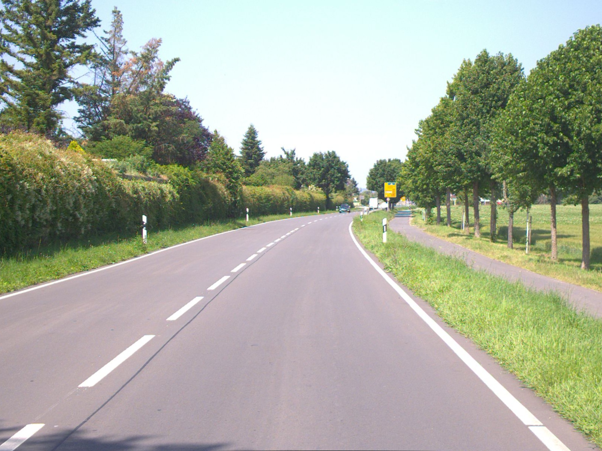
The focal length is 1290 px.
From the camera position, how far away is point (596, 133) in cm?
4305

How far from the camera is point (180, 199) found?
58802 millimetres

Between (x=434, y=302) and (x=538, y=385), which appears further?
(x=434, y=302)

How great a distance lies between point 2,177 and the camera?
3028 centimetres

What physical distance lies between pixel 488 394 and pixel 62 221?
1104 inches

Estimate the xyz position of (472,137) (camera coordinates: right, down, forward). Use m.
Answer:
(10.05, -5.11, 75.39)

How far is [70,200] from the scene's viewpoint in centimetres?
3735

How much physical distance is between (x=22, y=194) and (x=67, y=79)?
3804cm

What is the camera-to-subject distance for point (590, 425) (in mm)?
8574

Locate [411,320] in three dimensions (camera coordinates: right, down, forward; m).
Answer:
(1.45, 1.23, 16.83)

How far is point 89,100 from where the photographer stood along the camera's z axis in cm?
7301

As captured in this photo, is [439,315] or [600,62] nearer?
[439,315]

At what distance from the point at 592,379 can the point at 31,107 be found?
59.0m

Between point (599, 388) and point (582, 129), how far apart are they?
116 feet

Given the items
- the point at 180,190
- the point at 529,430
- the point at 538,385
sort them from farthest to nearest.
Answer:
the point at 180,190 → the point at 538,385 → the point at 529,430

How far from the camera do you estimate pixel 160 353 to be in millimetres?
13003

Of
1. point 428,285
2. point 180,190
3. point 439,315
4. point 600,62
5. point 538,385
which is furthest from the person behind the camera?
point 180,190

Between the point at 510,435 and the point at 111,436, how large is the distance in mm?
2619

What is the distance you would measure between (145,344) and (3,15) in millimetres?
60618

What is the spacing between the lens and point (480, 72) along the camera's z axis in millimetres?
76093

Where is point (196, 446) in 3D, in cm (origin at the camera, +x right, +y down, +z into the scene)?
(-66, 138, 815)

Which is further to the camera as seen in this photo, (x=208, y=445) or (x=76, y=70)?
(x=76, y=70)

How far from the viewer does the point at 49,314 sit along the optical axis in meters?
17.7
